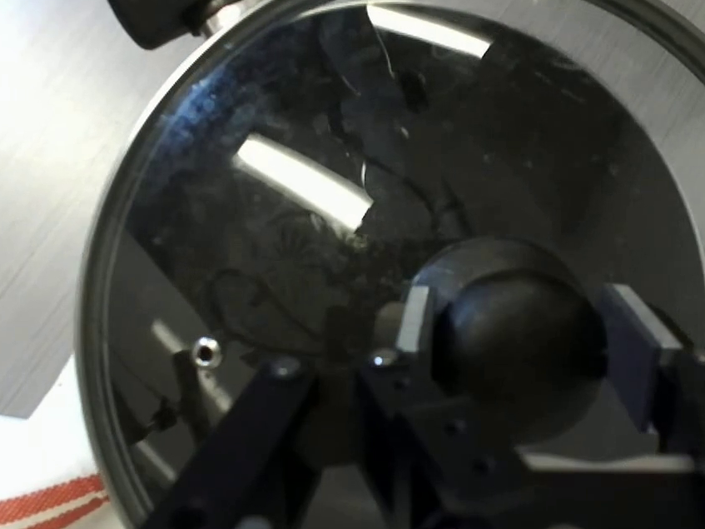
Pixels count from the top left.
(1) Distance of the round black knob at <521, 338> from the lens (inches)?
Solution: 5.9 in
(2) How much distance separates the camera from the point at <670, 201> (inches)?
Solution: 8.3 in
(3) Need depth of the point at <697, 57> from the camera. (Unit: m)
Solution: 0.203 m
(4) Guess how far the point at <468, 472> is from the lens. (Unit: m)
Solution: 0.082 m
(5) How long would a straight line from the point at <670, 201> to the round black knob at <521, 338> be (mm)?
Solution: 102 mm
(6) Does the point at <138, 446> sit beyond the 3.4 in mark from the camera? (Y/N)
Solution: Y
